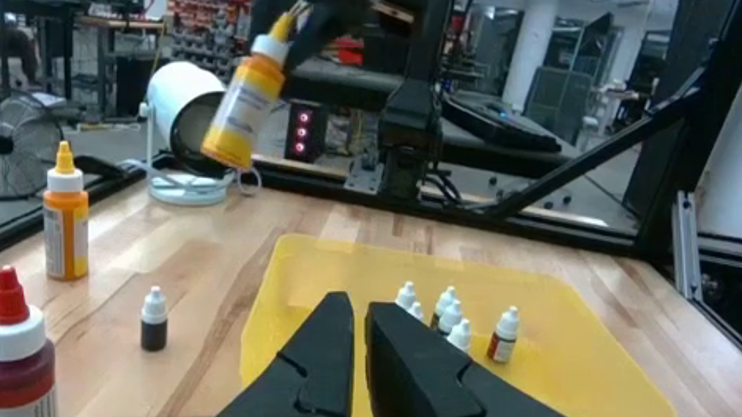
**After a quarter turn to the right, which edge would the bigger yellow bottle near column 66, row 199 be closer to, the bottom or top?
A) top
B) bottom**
A) top

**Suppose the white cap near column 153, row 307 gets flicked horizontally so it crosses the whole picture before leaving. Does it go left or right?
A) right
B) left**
A) right

